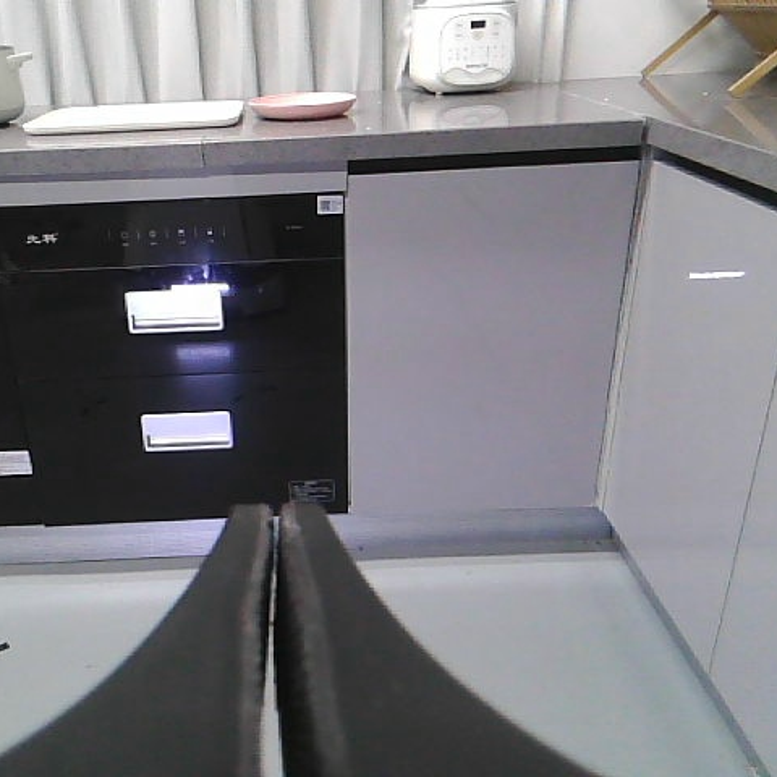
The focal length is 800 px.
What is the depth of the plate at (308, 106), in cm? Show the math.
Real span ~ 17.7 cm
Opposite edges: (250, 106), (350, 106)
Apparent span = 350 - 250 = 100 px
Distance = focal length * real span / apparent span = 800 * 17.7 / 100 = 141.6 cm
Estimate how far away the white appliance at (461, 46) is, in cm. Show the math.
Real span ~ 20.9 cm
Opposite edges: (410, 46), (513, 46)
Apparent span = 513 - 410 = 103 px
Distance = focal length * real span / apparent span = 800 * 20.9 / 103 = 162.3 cm
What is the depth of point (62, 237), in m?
1.329
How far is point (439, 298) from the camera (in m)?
1.364
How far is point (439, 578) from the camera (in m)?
1.535
